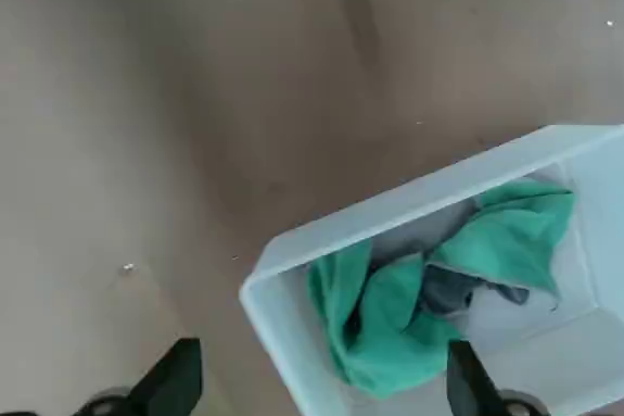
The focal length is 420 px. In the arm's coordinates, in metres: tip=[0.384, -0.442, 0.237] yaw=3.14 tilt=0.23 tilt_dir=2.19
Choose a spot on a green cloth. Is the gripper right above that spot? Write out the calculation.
Green cloth: at (389, 347)
Where the gripper would land: (309, 184)
Error right in the image ≈ 0.065 m
Error up in the image ≈ -0.138 m
Image right, in the arm's axes = (cos(yaw), sin(yaw)) = (cos(3.14), sin(3.14)) = (-1.000, 0.002)
Image up, in the arm's axes = (-sin(yaw), cos(yaw)) = (-0.002, -1.000)
Move = error right * image right + error up * image up = 0.065 * (-1.000, 0.002) + (-0.138) * (-0.002, -1.000) = (-0.065, 0.138) m
Target = tip + move = (0.384, -0.442) + (-0.065, 0.138) = (0.319, -0.304) m
Length of the move = sqrt((-0.065)^2 + 0.138^2) = 0.153 m
Lined up (within 0.02 m)? 0.153 >= 0.02, so no
